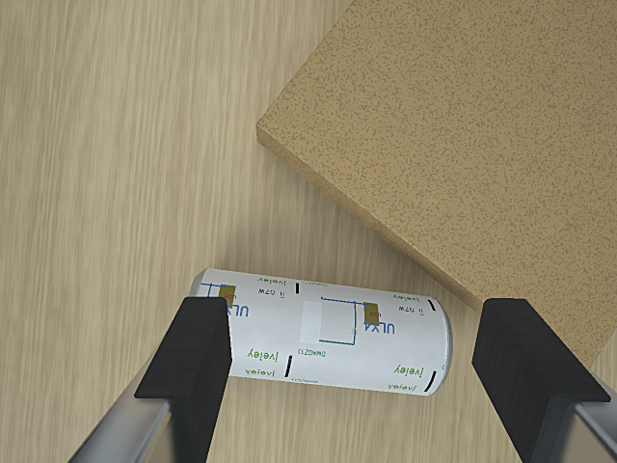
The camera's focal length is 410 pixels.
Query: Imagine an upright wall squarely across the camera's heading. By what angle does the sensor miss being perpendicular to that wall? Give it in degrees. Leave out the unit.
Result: 6
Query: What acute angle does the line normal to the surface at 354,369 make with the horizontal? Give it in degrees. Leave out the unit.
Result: 65
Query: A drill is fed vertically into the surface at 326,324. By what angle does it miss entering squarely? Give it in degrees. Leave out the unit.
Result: 20
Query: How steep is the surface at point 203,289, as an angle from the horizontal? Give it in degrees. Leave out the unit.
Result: 43
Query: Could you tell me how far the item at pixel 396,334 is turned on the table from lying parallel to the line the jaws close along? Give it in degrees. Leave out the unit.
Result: 8
